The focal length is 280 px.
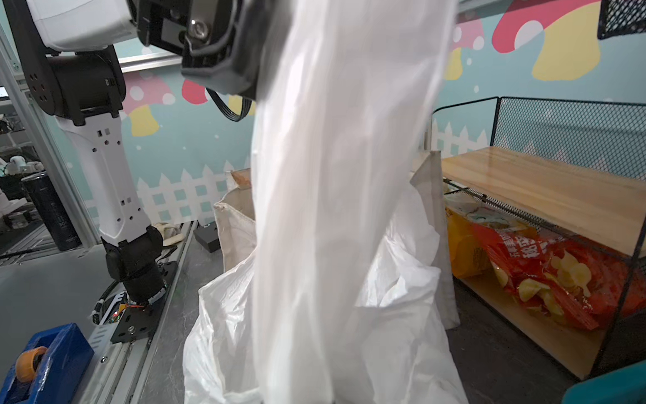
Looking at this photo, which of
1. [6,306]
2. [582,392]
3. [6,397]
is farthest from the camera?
[6,306]

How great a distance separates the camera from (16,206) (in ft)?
3.307

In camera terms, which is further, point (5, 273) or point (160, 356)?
point (5, 273)

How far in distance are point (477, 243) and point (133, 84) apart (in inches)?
31.63

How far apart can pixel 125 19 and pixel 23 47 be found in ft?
0.525

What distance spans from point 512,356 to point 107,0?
56.1cm

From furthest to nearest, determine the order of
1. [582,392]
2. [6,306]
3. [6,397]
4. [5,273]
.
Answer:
[5,273]
[6,306]
[6,397]
[582,392]

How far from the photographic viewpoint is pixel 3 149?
959mm

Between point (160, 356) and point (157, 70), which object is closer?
point (160, 356)

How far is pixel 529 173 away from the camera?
0.432 m

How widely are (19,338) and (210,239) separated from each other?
1.223ft

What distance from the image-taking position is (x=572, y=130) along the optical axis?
51.7cm

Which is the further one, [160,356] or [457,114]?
[457,114]

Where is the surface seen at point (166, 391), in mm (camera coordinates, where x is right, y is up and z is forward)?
(-217, -243, 369)

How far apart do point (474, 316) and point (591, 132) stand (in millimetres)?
341

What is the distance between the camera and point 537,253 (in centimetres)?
36.3

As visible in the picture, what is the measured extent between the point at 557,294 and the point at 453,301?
112mm

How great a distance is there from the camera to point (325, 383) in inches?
2.52

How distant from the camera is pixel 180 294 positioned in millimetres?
535

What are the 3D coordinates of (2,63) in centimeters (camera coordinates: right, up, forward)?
(-71.3, 28.8, 55.5)

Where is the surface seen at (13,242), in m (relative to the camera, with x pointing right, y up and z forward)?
(-0.998, -0.124, 0.816)

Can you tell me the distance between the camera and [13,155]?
97.7 centimetres

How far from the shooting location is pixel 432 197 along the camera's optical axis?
354 millimetres
